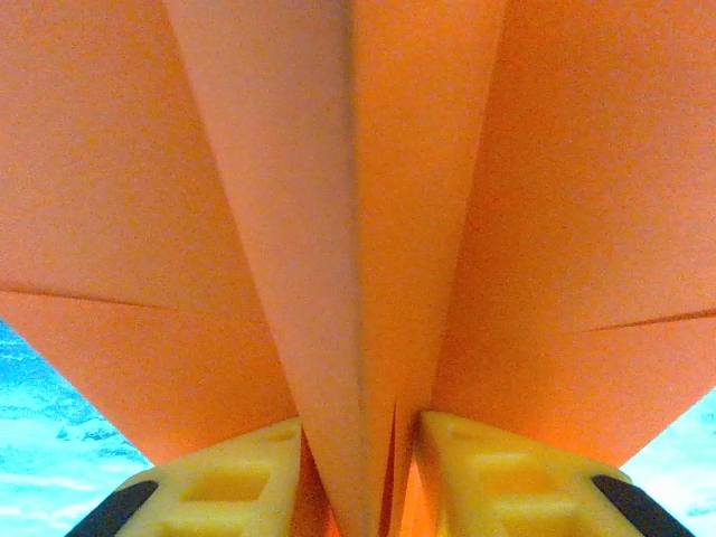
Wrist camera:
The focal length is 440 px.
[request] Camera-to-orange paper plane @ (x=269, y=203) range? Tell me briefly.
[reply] 5.3 centimeters.
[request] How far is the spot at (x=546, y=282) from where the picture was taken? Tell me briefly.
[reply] Estimated at 7.2 centimeters.
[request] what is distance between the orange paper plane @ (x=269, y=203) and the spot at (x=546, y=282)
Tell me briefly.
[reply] roughly 4.7 centimeters
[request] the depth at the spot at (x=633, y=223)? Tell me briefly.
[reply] About 6.7 centimeters.
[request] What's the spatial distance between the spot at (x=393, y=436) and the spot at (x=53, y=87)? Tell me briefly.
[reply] Close to 7.1 centimeters.
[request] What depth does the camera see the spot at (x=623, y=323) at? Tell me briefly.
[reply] Around 7.5 centimeters.
